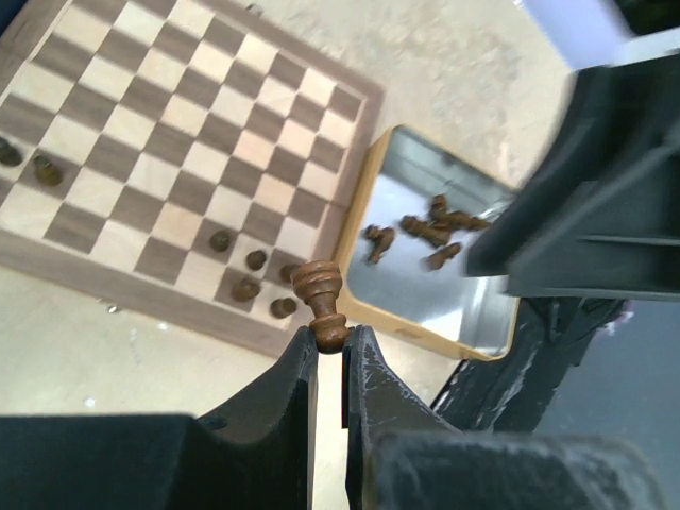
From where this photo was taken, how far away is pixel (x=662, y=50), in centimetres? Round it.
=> Around 20 cm
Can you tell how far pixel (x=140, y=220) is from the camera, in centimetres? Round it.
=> Around 35 cm
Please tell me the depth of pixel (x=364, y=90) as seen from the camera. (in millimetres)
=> Around 459 mm
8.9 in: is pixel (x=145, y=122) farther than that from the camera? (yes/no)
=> Yes
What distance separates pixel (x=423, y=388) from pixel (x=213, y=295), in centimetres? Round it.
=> Around 22 cm
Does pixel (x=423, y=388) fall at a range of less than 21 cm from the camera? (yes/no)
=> No
